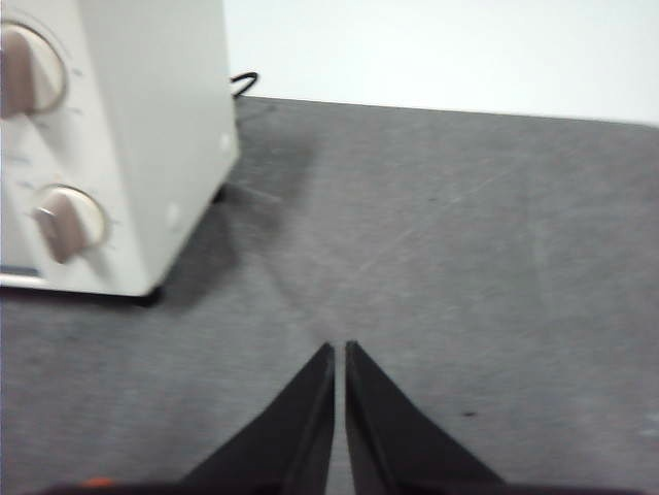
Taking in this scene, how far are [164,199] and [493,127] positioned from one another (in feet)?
1.569

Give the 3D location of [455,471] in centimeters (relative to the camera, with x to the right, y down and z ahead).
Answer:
(1.7, 3.3, 6.8)

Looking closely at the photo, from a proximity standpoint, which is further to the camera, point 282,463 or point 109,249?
point 109,249

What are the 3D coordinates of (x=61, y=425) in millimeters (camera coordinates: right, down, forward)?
(-136, 88, 230)

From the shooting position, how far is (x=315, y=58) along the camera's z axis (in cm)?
64.3

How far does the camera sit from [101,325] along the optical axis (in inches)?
11.27

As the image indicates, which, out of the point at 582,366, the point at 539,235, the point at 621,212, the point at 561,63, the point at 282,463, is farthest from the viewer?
the point at 561,63

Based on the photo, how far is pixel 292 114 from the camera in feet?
2.044

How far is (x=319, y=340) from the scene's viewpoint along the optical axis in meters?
0.284

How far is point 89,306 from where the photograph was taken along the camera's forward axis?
0.980 feet

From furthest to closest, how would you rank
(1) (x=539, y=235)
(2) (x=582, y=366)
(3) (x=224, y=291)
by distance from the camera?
(1) (x=539, y=235) → (3) (x=224, y=291) → (2) (x=582, y=366)

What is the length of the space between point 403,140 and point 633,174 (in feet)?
0.830

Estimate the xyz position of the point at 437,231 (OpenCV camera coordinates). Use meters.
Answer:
(0.084, -0.012, 0.394)

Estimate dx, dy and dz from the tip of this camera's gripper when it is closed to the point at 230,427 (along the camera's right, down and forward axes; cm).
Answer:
(-5.5, 6.1, 11.0)

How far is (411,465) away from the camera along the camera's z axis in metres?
0.069

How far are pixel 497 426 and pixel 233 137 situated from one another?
0.995 ft

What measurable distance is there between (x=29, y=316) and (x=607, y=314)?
0.374 meters

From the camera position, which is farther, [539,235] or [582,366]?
[539,235]

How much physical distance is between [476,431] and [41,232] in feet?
0.775

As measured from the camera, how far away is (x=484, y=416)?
24.4 centimetres

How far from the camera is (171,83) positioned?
271 millimetres

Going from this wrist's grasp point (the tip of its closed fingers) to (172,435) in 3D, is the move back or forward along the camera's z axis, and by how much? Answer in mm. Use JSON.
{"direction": "forward", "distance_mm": 105}

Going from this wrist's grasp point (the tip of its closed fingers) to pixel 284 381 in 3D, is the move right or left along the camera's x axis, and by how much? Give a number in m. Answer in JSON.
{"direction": "left", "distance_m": 0.030}

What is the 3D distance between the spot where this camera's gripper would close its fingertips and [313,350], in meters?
0.158

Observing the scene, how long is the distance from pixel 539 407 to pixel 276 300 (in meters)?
0.169

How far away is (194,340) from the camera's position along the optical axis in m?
0.279
